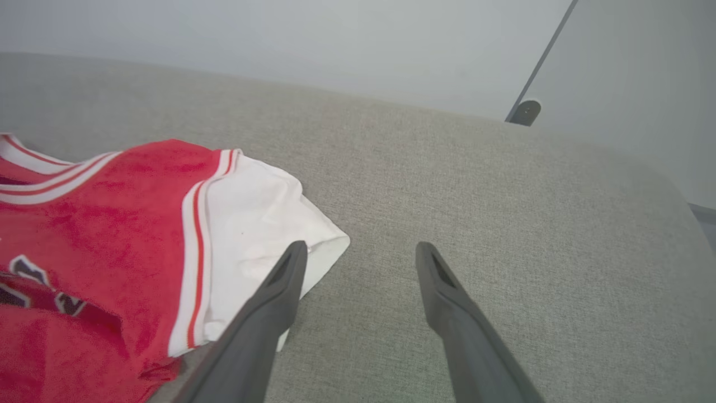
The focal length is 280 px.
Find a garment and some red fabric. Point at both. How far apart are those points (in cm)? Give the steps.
Garment: pixel (147, 230), depth ≈ 19.1 cm
Red fabric: pixel (100, 237), depth ≈ 18.6 cm
Offset across the image ≈ 3.0 cm
Depth offset = 19.1 - 18.6 = 0.5 cm
Distance = √(offset across the image² + depth offset²) = √(3.0² + 0.5²) = 3.0 cm
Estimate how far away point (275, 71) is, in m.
0.519
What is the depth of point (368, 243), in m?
0.214
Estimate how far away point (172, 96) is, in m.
0.315
